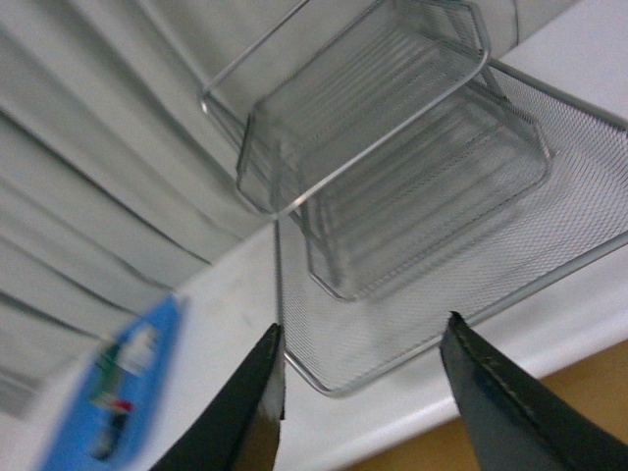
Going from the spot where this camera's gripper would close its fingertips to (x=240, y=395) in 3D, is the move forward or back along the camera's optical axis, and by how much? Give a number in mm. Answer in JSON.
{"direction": "back", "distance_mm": 28}

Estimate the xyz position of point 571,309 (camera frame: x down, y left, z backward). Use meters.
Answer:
(0.053, -0.195, -0.293)

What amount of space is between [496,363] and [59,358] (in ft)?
3.388

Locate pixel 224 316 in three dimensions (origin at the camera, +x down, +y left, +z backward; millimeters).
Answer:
(126, 149, -646)

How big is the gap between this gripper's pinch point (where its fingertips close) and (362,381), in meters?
0.168

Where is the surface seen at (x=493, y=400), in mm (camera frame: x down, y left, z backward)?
(31, -35, -75)

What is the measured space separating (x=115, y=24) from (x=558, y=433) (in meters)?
0.603

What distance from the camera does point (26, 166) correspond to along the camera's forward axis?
1.948 feet

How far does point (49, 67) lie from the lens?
0.506 m

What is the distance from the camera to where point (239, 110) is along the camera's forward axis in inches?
23.51

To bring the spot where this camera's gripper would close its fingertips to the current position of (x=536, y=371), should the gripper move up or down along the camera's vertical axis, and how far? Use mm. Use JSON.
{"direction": "down", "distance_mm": 74}

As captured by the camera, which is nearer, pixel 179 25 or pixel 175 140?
pixel 179 25

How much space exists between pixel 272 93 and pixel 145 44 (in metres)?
0.181

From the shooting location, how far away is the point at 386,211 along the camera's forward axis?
500 millimetres

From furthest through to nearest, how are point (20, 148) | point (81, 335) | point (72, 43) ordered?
1. point (81, 335)
2. point (20, 148)
3. point (72, 43)

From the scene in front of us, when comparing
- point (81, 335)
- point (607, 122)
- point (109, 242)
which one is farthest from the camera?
point (81, 335)

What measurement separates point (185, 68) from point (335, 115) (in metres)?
0.228

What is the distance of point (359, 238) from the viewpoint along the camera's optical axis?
50.5 cm

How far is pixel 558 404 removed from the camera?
0.223ft

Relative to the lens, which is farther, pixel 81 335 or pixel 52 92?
pixel 81 335

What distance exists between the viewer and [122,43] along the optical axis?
50.4cm

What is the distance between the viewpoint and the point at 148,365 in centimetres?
66.0

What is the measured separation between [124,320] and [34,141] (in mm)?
402

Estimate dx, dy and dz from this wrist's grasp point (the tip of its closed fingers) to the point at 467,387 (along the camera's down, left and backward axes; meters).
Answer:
(0.010, -0.026, 0.015)

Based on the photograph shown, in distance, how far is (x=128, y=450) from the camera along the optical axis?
54.8 centimetres

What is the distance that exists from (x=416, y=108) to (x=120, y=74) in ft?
1.370

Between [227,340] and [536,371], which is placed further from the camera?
[227,340]
